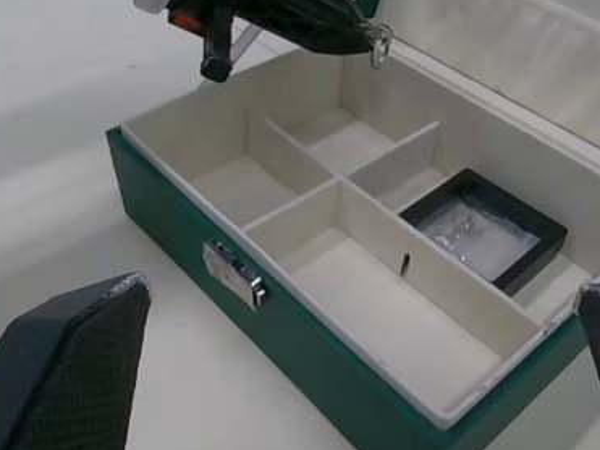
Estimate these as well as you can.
checking depth order, the surface at 330,439 or the surface at 306,235 nearer the camera?
surface at 330,439
Work out whether the surface at 413,441 or the surface at 209,429 is the more distant one.
surface at 209,429
distance camera the surface at 497,39
I need it in m.
0.347
Does the surface at 403,248 lie farther from the camera than the surface at 316,437? Yes or no?
yes
What's the as-the-crow-flies distance from the surface at 306,235 to the surface at 209,429 (m)?
0.114
Length of the straight line joining the surface at 330,439 and the surface at 413,441 (m)?
0.053
